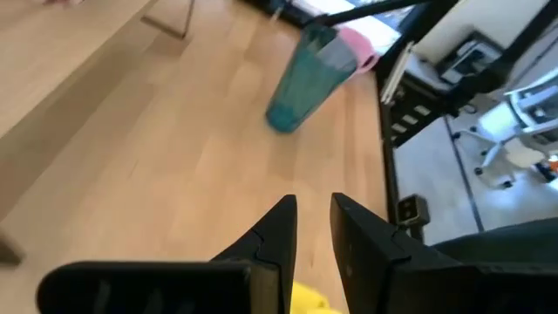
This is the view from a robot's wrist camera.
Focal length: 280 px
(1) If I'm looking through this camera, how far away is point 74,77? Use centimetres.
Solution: 21.1 centimetres
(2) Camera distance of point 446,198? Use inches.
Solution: 84.2 inches
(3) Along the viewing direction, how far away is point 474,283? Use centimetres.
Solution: 3.4 centimetres
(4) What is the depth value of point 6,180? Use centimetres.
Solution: 27.7 centimetres
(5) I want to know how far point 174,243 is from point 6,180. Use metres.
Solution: 0.174 metres
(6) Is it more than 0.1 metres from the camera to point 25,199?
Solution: yep
